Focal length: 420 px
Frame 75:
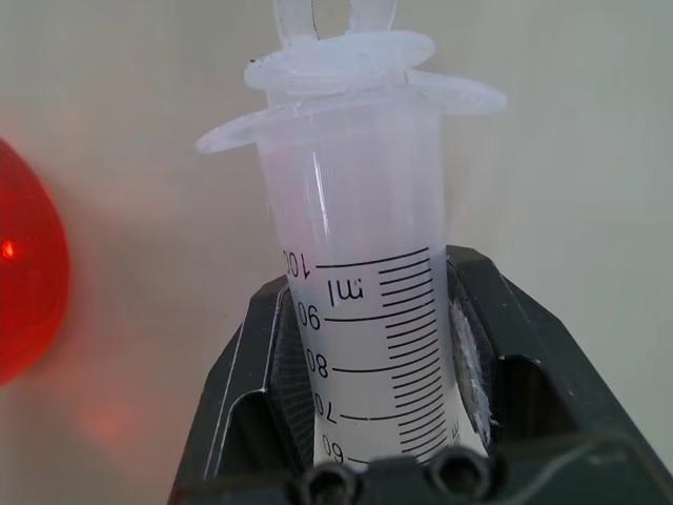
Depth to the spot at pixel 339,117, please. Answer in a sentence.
The depth is 69 mm.

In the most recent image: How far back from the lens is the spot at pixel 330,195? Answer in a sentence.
The depth is 71 mm.

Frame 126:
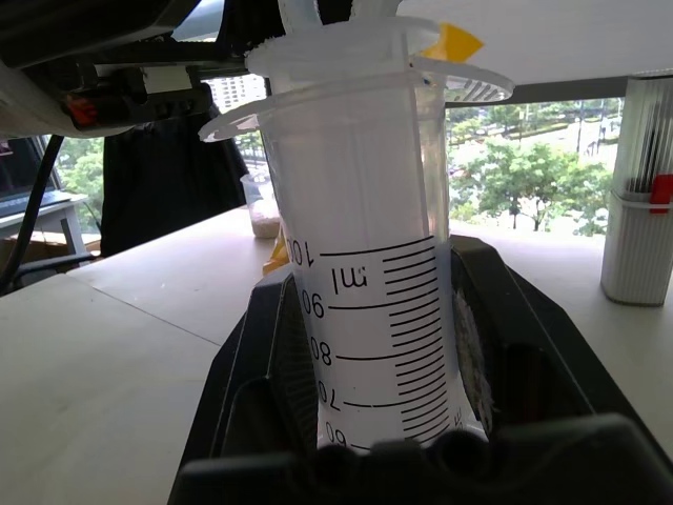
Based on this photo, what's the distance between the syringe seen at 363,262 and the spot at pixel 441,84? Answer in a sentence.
My estimate is 36 mm.

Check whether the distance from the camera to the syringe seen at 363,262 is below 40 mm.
nope

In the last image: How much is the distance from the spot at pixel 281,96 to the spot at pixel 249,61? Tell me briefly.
Around 9 mm.

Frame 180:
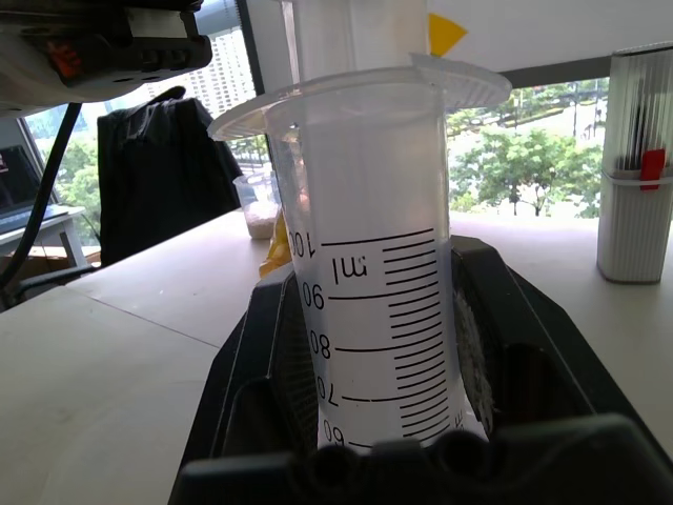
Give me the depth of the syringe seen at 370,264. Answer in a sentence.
That's 77 mm.

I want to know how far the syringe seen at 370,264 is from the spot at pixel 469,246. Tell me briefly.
Around 21 mm, point to point.

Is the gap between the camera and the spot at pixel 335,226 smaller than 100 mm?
yep

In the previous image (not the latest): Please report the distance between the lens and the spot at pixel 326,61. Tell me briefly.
Somewhere near 73 mm.

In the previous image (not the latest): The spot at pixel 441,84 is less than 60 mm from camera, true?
nope

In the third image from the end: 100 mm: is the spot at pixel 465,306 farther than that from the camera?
nope

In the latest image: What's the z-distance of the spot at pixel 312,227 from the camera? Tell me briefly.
Close to 79 mm.

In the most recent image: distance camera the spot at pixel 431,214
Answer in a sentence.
It's roughly 78 mm from the lens.

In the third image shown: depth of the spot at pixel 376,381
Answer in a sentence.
The depth is 83 mm.

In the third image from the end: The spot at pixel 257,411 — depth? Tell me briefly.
Roughly 62 mm from the viewpoint.

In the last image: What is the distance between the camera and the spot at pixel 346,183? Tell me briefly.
Approximately 75 mm.

